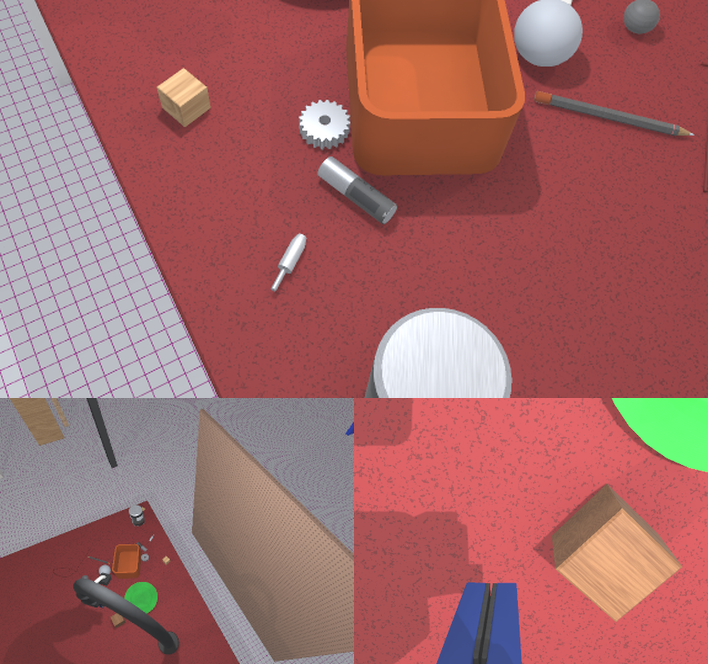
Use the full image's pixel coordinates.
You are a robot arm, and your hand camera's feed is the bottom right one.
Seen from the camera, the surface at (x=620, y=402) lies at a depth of 20.2 cm.
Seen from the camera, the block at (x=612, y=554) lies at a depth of 20.2 cm.
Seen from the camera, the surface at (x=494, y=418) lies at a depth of 22.1 cm.
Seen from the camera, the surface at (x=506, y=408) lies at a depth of 21.9 cm.
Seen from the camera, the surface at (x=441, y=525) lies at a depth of 24.6 cm.
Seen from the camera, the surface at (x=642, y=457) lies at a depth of 22.9 cm.
